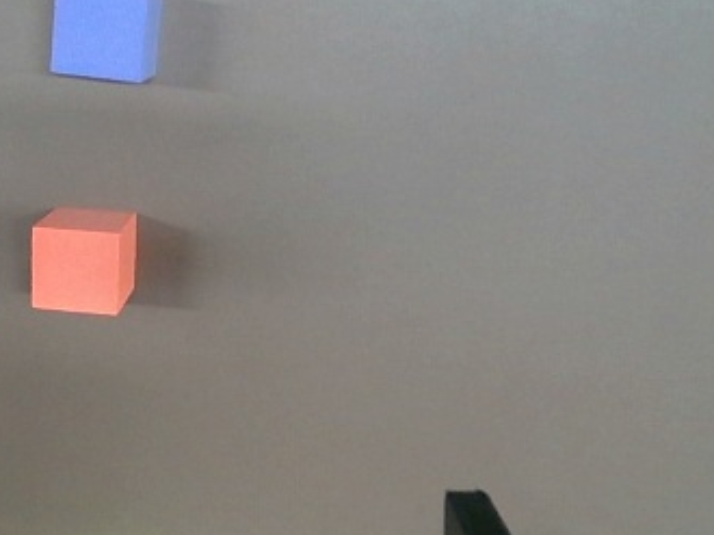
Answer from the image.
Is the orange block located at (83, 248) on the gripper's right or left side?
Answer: Easy: left.
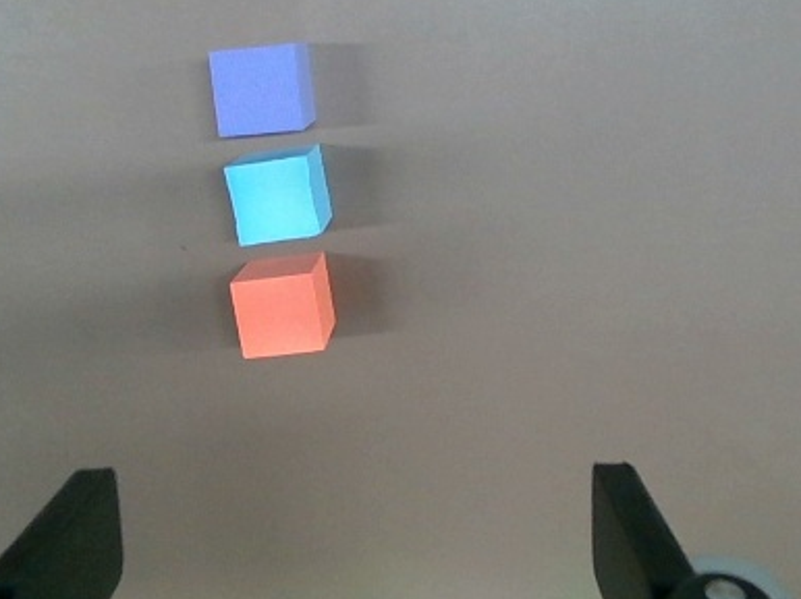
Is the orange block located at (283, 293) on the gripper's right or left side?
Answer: Easy: left.
